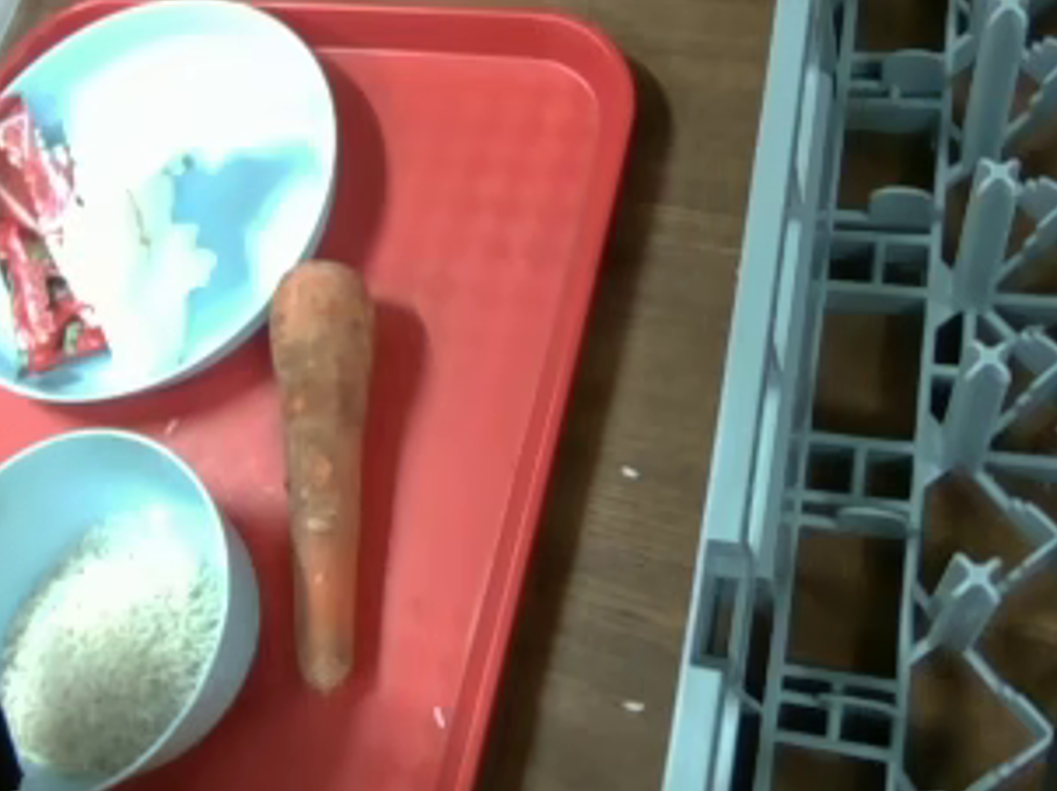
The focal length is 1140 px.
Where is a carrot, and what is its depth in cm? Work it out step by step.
Pixel: (327, 316)
Edges: (322, 264), (322, 691)
Span in the image = 691 − 264 = 427 px
Actual span ≈ 14.3 cm
Distance = focal length × actual span / span in the image = 1140 × 14.3 / 427 = 38.2 cm
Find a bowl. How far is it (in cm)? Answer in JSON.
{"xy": [92, 474], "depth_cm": 39.3}
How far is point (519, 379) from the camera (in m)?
0.402
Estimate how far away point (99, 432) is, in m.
0.379
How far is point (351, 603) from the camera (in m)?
0.377
